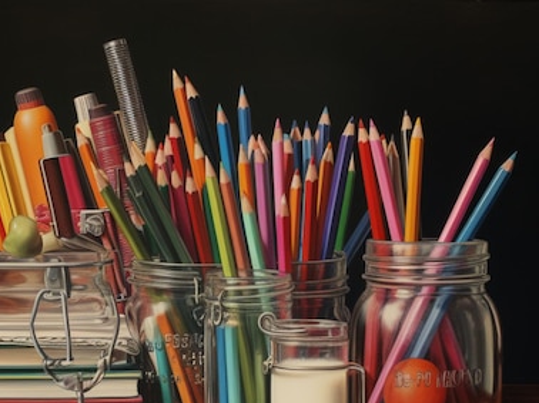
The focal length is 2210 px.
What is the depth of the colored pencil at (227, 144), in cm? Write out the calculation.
Opposite edges: (225, 113), (235, 194)
True size across the view ≈ 4.9 cm
Size in the image = √((235 − 225)² + (194 − 113)²) = 82 px
Distance from the camera = focal length × true size / size in the image = 2210 × 4.9 / 82 = 132.1 cm
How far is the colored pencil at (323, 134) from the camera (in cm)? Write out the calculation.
Opposite edges: (324, 106), (317, 162)
True size across the view ≈ 3.5 cm
Size in the image = √((324 − 317)² + (162 − 106)²) = 56 px
Distance from the camera = focal length × true size / size in the image = 2210 × 3.5 / 56 = 138.1 cm
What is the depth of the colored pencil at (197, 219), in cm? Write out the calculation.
Opposite edges: (188, 175), (207, 263)
True size across the view ≈ 5.5 cm
Size in the image = √((207 − 188)² + (263 − 175)²) = 90 px
Distance from the camera = focal length × true size / size in the image = 2210 × 5.5 / 90 = 135.1 cm
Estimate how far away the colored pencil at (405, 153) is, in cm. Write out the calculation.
Opposite edges: (410, 116), (403, 190)
True size across the view ≈ 4.6 cm
Size in the image = √((410 − 403)² + (190 − 116)²) = 74 px
Distance from the camera = focal length × true size / size in the image = 2210 × 4.6 / 74 = 137.4 cm
